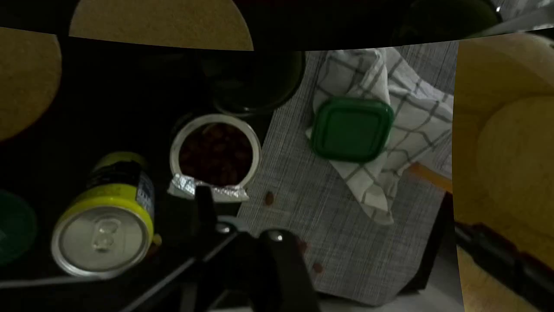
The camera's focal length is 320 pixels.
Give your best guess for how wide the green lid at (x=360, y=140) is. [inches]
approx. 3.1 inches
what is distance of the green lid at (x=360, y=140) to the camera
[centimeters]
approx. 34.3 centimeters
